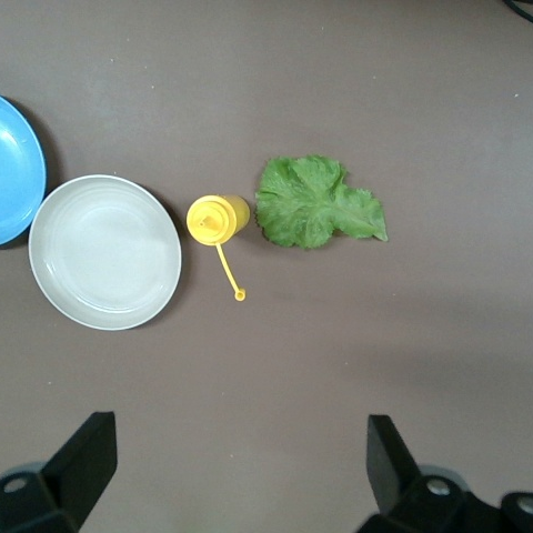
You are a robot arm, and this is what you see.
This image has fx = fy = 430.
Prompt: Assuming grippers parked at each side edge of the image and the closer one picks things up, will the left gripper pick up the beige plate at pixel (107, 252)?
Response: yes

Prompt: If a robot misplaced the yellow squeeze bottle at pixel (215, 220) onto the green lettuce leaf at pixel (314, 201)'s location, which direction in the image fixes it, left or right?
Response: left

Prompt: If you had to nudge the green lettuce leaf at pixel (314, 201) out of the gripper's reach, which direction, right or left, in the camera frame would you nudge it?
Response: right

